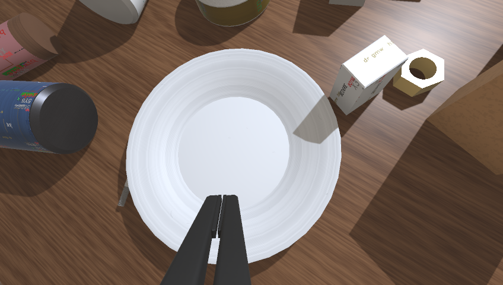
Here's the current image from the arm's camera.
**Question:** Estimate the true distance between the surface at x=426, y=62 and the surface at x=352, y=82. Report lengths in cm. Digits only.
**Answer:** 8.7

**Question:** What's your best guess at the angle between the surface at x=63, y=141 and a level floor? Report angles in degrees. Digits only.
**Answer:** 90

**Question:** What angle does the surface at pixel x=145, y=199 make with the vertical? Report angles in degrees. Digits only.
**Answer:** 60

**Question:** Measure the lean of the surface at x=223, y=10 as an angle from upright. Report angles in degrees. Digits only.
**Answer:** 0

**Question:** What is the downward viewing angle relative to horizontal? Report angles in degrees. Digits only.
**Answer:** 73

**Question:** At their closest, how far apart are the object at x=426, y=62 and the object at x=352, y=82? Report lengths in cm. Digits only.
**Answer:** 1.3

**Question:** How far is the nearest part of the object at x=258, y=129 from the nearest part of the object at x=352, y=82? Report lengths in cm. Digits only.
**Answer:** 1.1

